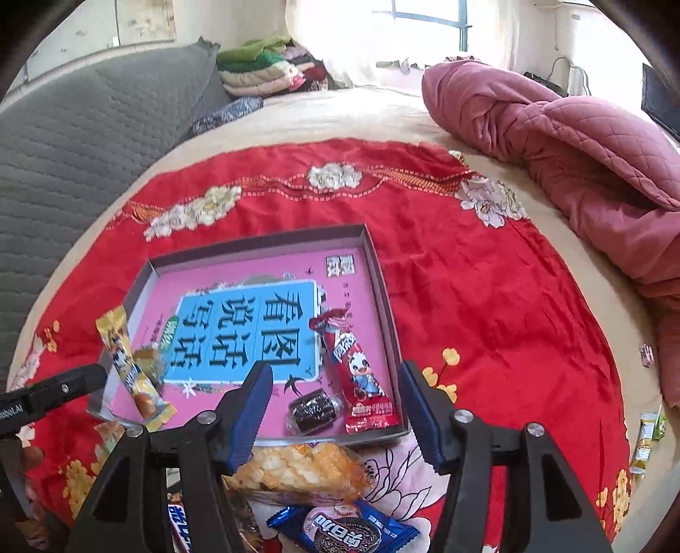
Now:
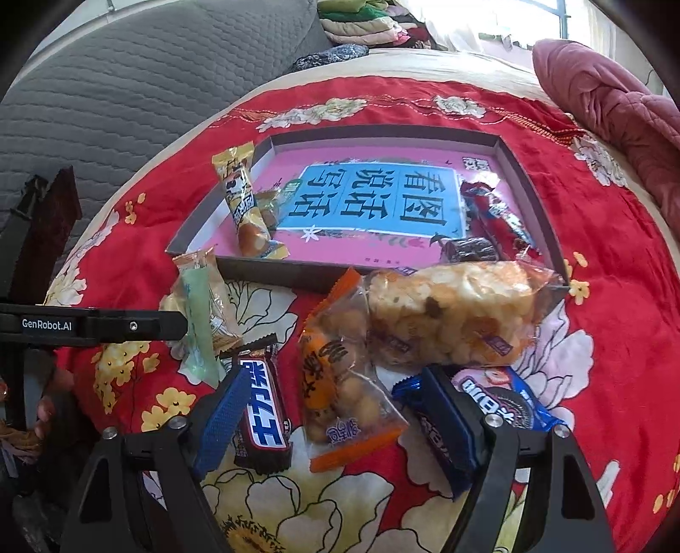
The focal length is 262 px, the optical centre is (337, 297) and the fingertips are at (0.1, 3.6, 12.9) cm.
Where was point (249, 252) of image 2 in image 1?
[146, 415]
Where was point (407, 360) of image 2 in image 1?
[274, 501]
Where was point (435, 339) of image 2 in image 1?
[282, 495]
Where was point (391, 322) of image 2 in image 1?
[245, 491]
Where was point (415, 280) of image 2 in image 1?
[253, 464]
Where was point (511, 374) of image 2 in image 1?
[359, 503]
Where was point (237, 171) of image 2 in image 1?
[117, 343]
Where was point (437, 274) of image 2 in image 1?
[268, 458]
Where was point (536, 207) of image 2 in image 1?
[389, 324]
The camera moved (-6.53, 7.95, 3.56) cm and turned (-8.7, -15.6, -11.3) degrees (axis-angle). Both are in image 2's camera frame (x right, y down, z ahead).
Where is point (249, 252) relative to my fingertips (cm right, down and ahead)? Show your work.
Same point in image 1: (146, 415)
Lens distortion: too large to triangulate
Depth by eye ≈ 18.9 cm
Right of the camera ≈ -6.7 cm
Down from the camera ≈ -3.4 cm
Offset = (right, down, depth) - fingertips = (-6.7, -3.4, 18.9) - (0.1, 3.6, 12.9) = (-6.8, -7.0, 6.0) cm
Is that point where the fingertips would close? no
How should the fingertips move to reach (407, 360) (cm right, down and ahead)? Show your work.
Same point in image 1: (274, 501)
Lens distortion: too large to triangulate
Depth by eye ≈ 13.1 cm
Right of the camera ≈ 3.7 cm
Down from the camera ≈ 3.3 cm
Offset = (right, down, depth) - fingertips = (3.7, 3.3, 13.1) - (0.1, 3.6, 12.9) = (3.6, -0.3, 0.2) cm
Is that point where the fingertips would close? maybe
